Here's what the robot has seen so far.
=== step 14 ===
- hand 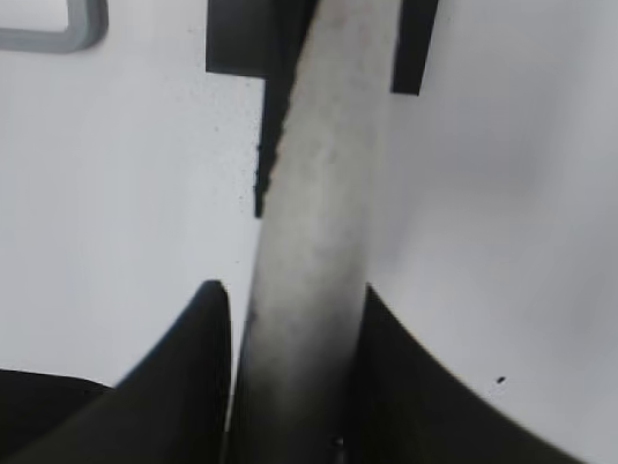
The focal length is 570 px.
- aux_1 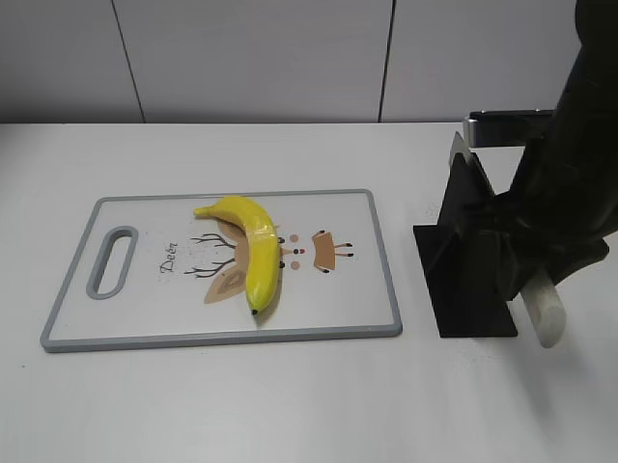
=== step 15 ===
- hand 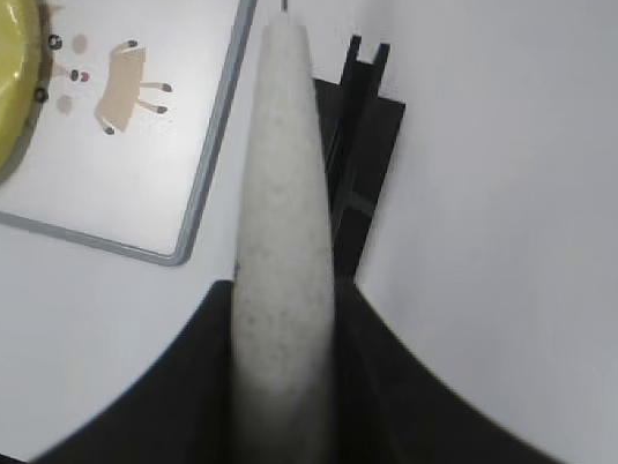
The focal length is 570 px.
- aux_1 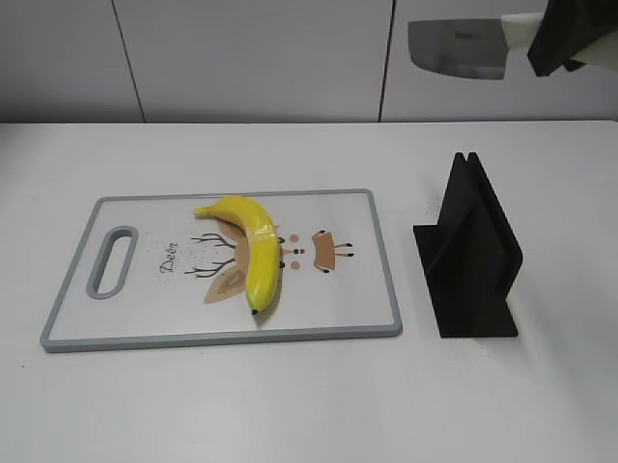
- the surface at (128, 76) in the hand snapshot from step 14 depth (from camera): 8.0 inches
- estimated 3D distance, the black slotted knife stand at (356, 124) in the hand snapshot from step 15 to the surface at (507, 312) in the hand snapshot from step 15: 8.1 inches
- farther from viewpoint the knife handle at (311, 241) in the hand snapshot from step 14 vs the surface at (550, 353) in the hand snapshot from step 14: the surface at (550, 353) in the hand snapshot from step 14
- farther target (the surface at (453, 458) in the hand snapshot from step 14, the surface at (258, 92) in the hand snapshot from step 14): the surface at (258, 92) in the hand snapshot from step 14
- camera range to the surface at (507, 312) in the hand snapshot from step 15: 15.8 inches
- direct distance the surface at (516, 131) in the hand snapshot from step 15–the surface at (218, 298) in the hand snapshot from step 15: 13.3 inches
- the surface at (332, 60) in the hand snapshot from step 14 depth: 2.8 inches
